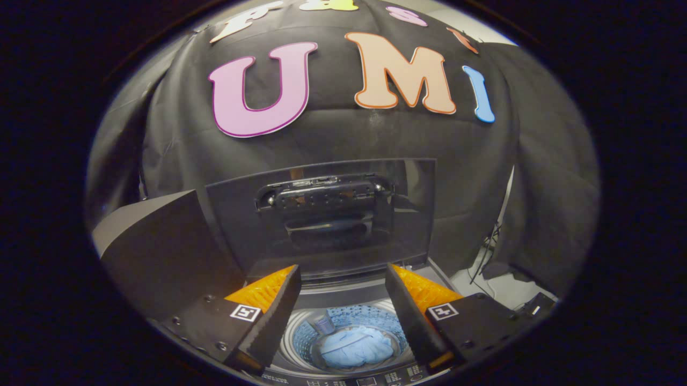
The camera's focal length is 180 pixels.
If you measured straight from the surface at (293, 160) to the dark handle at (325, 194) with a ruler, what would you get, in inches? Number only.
8.6

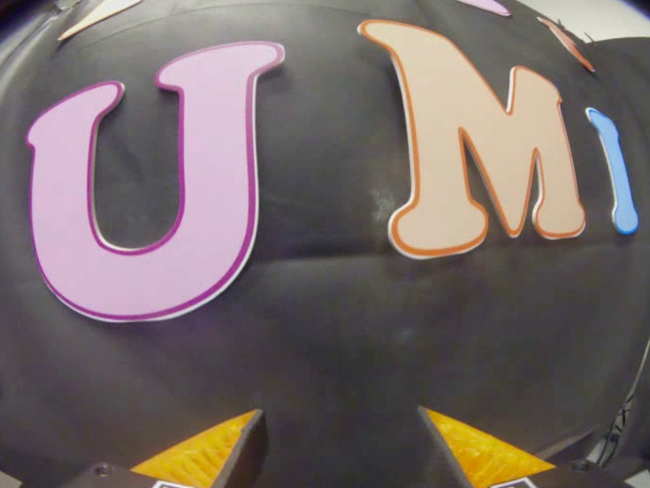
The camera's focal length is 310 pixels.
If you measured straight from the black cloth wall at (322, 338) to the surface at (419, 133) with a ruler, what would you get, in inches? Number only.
9.2

